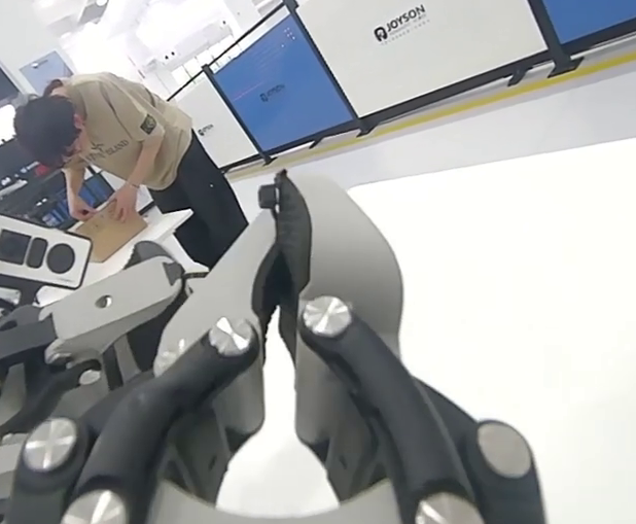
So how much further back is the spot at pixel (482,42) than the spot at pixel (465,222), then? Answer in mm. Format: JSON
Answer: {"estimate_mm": 1882}
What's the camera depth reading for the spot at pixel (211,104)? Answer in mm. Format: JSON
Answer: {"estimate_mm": 3893}
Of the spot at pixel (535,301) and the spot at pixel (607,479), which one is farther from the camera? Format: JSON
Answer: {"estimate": "spot at pixel (535,301)"}
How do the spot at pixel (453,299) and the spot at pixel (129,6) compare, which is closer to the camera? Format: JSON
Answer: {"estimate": "spot at pixel (453,299)"}
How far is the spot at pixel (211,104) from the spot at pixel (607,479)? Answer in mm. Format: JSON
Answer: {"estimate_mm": 4076}
